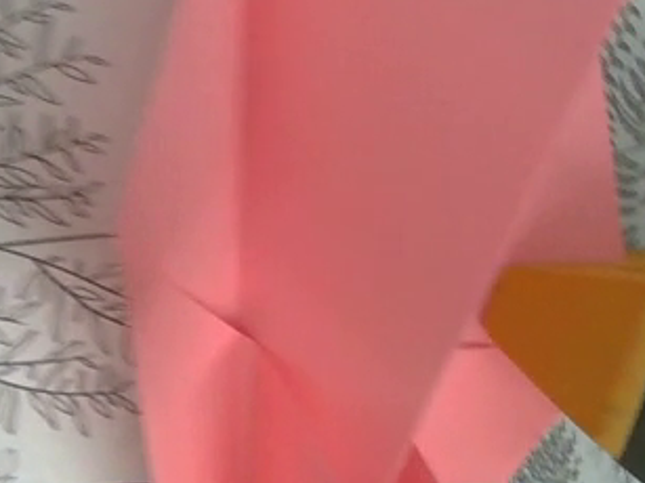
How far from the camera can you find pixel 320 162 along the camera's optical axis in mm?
141

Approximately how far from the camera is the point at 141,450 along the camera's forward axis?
0.15 m

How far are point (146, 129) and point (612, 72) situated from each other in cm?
13.5

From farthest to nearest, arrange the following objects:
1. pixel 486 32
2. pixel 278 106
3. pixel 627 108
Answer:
1. pixel 627 108
2. pixel 278 106
3. pixel 486 32

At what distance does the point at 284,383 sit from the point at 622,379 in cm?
6.1

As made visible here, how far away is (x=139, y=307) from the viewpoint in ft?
0.48

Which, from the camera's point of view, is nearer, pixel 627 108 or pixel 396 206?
pixel 396 206

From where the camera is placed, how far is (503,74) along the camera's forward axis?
0.12 metres

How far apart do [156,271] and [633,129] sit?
145mm

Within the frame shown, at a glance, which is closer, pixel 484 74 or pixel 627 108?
pixel 484 74

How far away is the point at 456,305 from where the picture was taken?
0.433ft

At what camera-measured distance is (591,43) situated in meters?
0.12

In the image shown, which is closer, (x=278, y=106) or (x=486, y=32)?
(x=486, y=32)

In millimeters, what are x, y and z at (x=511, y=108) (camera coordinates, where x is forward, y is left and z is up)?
(124, -28, 20)

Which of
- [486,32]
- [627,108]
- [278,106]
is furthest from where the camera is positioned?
[627,108]

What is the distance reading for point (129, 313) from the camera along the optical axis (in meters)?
0.15

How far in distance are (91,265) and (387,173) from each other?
53 mm

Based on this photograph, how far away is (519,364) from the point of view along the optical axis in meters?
0.17

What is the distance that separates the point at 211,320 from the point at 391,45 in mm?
61

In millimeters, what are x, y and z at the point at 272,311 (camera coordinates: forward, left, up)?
(152, 9, -13)

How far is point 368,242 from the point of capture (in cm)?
13.8

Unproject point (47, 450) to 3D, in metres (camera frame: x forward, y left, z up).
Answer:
(0.141, 0.047, -0.036)

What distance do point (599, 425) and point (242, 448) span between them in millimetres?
66
